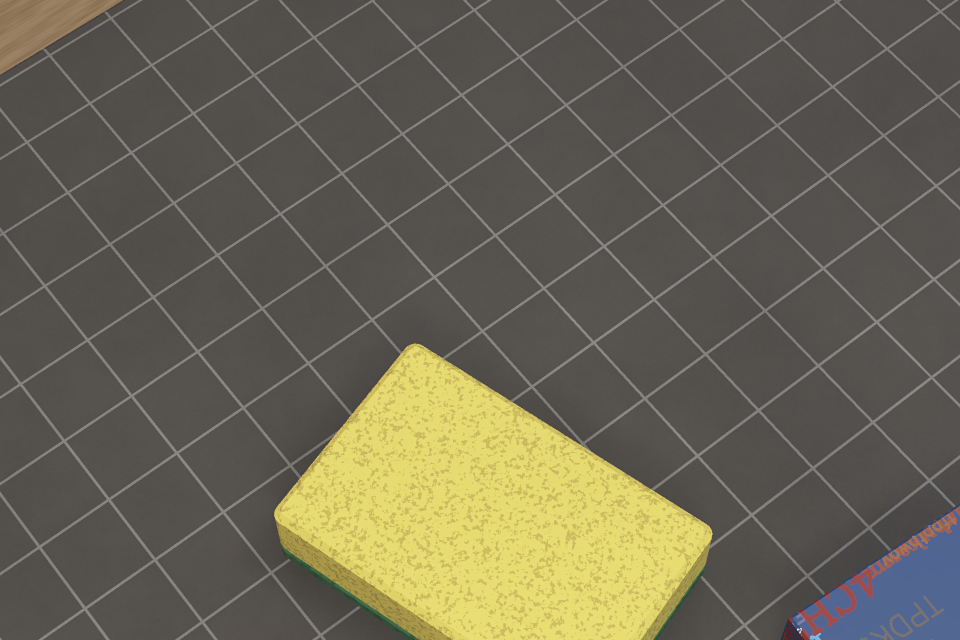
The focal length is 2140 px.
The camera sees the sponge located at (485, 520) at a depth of 59 cm.
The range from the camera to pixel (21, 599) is 61 cm.
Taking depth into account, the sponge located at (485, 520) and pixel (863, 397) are 13 cm apart.
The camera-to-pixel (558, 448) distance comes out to 60 cm.
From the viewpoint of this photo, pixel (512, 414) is 61 cm away.
